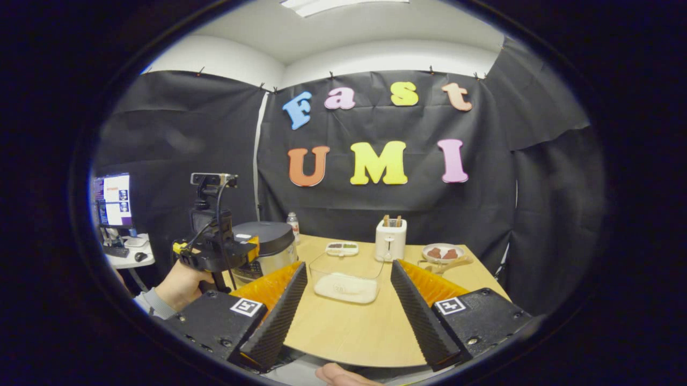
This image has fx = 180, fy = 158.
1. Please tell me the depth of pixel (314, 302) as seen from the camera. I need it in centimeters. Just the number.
38.3
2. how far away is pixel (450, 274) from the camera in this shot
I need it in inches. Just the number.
18.5
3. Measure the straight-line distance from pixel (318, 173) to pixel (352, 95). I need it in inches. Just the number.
27.7
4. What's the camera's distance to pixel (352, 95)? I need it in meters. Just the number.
1.038
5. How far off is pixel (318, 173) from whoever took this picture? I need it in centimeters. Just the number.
113.1
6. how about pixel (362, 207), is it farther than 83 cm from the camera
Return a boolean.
True
